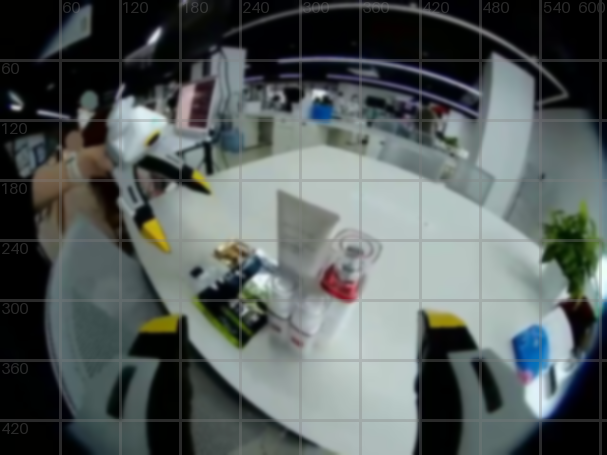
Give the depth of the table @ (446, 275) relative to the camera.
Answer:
13.6 in
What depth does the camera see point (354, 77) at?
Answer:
177.4 in
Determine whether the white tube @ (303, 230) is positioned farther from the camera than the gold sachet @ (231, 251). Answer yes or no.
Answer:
No
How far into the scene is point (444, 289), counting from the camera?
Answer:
12.3 in
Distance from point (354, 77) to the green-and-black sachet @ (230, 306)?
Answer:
252.9 in
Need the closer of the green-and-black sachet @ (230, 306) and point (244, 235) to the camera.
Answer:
The green-and-black sachet @ (230, 306)
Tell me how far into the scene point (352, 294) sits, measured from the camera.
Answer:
6.3 in
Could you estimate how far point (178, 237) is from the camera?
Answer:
14.8 in
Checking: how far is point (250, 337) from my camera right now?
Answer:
9.0 in
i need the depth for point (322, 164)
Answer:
33.4 in
